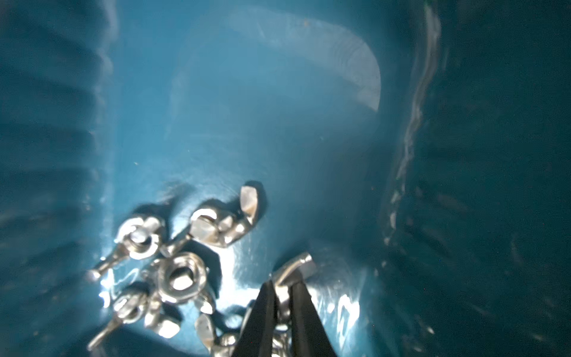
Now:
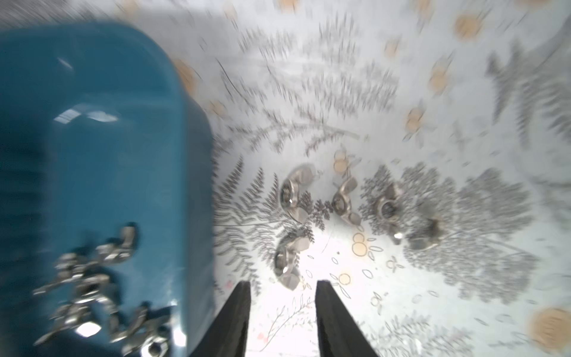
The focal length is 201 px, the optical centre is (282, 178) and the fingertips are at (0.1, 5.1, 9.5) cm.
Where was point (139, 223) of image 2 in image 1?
[269, 184]
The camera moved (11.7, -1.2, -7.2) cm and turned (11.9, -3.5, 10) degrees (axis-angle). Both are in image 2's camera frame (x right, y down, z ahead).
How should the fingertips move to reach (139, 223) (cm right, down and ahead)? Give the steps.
In image 1: (269, 184)
Lens distortion: small
Without the rotation = (269, 184) rotated by (-11.9, 3.5, -10) degrees = (286, 228)
Parallax in x = 286 - 139 = 147 px
Pixels from centre = 286 - 282 = 4 px
Depth = (focal length * move right - pixels from centre * move ahead) / parallax = (201 * 11.7 - 4 * (-7.2)) / 147 = (2351.7 - (-28.8)) / 147 = 2380.5 / 147 = 16.2 cm
Right of the camera ~ -11.6 cm
Down from the camera ~ 3.4 cm
Offset = (right, down, depth) - fingertips = (-11.6, 3.4, 16.2) - (0.1, 5.1, 9.5) = (-11.7, -1.7, 6.7) cm
If I closed now, would that point be between the fingertips? no
